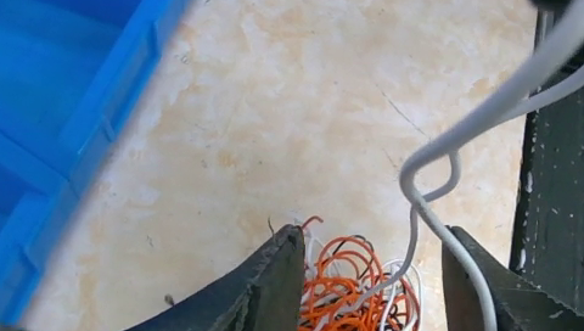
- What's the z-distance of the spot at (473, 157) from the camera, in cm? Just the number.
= 38.7
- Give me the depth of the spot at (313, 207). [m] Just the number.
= 0.355
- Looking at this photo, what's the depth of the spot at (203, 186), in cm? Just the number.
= 35.4
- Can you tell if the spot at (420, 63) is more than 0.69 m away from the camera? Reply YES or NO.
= NO
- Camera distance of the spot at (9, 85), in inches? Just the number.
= 14.5
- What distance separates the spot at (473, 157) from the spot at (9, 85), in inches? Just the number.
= 12.7
